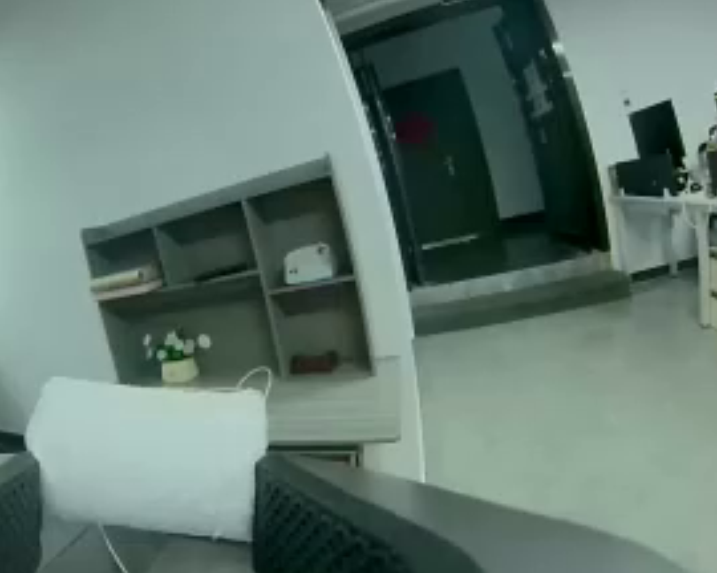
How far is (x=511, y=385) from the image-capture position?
7.760ft

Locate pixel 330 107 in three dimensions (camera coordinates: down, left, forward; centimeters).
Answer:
(-48.5, 4.9, 107.4)

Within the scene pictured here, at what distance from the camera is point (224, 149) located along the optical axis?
1.104 meters

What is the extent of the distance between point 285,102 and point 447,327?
2.785m

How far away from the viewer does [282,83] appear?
106.1cm

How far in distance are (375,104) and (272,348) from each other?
3.435m

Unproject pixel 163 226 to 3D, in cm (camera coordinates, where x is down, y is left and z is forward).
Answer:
(-17.9, 56.4, 108.7)

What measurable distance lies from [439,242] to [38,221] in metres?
3.760

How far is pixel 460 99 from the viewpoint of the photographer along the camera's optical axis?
4.050m

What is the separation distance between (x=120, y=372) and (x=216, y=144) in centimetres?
83.0

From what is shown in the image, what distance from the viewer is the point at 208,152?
110.7 cm

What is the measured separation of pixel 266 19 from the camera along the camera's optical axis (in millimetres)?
1023

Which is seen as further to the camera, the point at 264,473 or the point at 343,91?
the point at 343,91

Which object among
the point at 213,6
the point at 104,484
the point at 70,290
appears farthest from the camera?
the point at 70,290

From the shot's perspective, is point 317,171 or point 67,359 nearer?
point 317,171

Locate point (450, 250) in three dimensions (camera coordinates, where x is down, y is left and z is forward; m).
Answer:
(-0.349, -0.927, 4.359)

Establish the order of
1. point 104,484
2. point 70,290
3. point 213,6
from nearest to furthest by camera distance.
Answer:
point 104,484, point 213,6, point 70,290

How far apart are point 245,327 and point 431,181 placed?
342.7 centimetres

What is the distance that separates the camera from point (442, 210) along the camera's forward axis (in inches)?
169.17

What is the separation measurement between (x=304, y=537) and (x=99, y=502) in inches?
2.01

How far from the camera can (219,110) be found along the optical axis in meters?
1.080

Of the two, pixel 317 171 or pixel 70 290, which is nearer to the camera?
pixel 317 171

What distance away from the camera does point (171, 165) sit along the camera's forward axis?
1.117m
